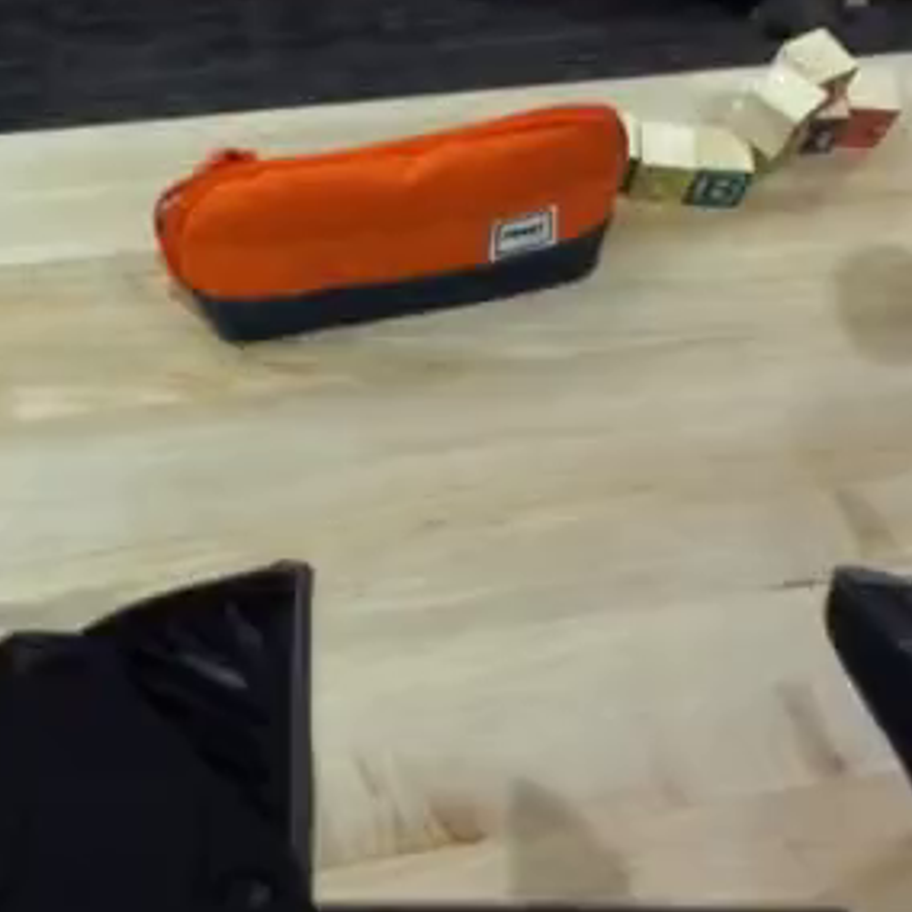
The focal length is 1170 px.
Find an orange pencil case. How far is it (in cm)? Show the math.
Position in the image: (444, 219)
Opposite edges: (164, 256), (616, 195)
Size in pixels = √((616 - 164)² + (256 - 195)²) = 456 px
Actual size ≈ 22.7 cm
Distance from the camera = focal length × actual size / size in pixels = 1170 × 22.7 / 456 = 58.2 cm
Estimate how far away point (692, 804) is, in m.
0.511
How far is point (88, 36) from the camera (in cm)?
176.3
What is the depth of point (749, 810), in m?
0.511
